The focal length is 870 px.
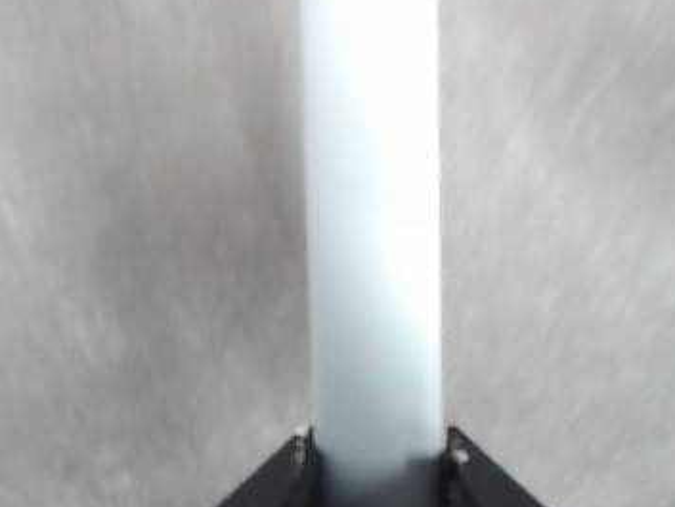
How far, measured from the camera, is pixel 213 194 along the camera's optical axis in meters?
0.338

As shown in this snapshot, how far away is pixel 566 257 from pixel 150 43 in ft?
0.622

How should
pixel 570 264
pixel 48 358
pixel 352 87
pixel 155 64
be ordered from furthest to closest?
pixel 155 64
pixel 570 264
pixel 48 358
pixel 352 87

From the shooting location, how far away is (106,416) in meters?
0.304

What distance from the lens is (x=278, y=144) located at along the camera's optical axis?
349mm

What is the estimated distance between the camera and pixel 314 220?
0.388 feet

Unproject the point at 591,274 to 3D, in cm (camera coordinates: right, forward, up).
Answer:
(10.0, 33.6, -0.8)

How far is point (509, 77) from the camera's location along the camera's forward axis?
0.369 meters

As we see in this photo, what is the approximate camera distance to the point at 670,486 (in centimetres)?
30.6

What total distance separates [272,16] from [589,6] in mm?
140

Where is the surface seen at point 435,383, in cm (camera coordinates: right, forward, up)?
(1.3, 11.7, -1.8)

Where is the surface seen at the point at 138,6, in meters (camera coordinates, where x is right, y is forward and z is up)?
(-0.082, 0.368, 0.102)

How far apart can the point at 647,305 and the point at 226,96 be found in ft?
0.611

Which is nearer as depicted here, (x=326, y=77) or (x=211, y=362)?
(x=326, y=77)

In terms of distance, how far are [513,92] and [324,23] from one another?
0.865 ft

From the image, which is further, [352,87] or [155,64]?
[155,64]

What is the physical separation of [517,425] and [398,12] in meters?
0.226

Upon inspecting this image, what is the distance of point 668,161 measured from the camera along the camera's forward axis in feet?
1.172

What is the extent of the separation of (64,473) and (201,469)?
4.5 centimetres

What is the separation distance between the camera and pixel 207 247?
33.0cm

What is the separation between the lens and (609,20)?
0.383 m

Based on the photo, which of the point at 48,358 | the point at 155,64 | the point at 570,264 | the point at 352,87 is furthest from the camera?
the point at 155,64

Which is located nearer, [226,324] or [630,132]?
[226,324]
